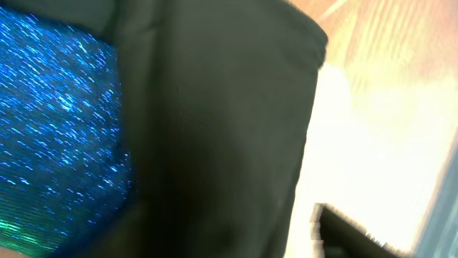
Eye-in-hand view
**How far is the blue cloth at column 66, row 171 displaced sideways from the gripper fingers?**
For the fingers to line up with the blue cloth at column 66, row 171, the hand should shift 10.3 cm left.

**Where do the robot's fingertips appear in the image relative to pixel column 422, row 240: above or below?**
The robot's fingertips appear above pixel column 422, row 240 in the image.

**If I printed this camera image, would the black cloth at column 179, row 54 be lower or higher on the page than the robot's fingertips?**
In the camera image, the black cloth at column 179, row 54 appears higher than the robot's fingertips.

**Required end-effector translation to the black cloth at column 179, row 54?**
For the jaws to reach the black cloth at column 179, row 54, they need to travel 3.5 cm left, 4.8 cm up and 10.0 cm forward.

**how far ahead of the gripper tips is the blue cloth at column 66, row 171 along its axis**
The along-axis distance from the fingertips to the blue cloth at column 66, row 171 works out to 4.8 cm.

